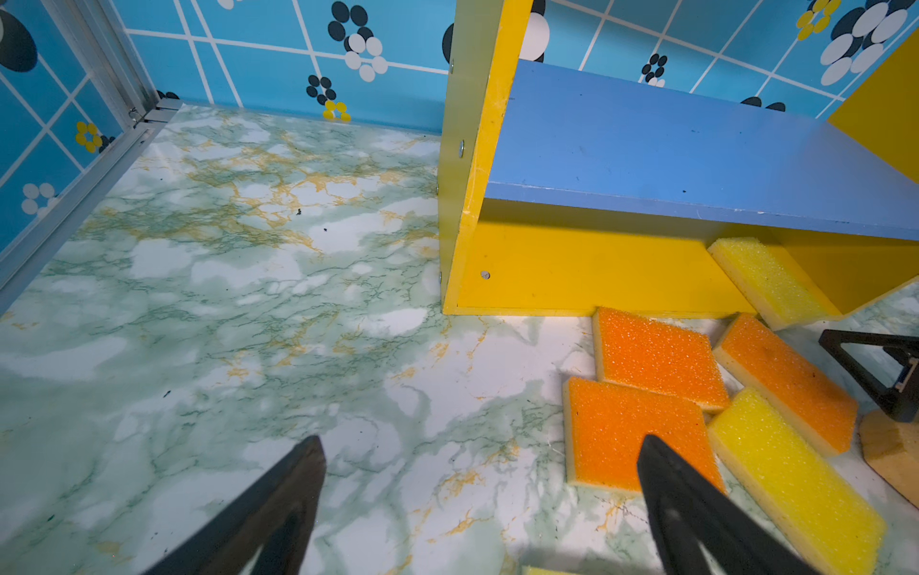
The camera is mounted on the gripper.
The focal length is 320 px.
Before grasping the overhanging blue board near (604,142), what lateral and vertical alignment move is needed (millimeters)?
Translate 105 millimeters to the right and 57 millimeters up.
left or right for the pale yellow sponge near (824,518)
Easy: right.
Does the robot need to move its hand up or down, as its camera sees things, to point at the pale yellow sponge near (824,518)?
Looks like down.
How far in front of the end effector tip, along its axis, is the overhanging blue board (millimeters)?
I'd say 214 millimeters.
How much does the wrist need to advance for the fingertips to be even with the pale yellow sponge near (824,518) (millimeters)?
The pale yellow sponge near (824,518): 73 millimeters.
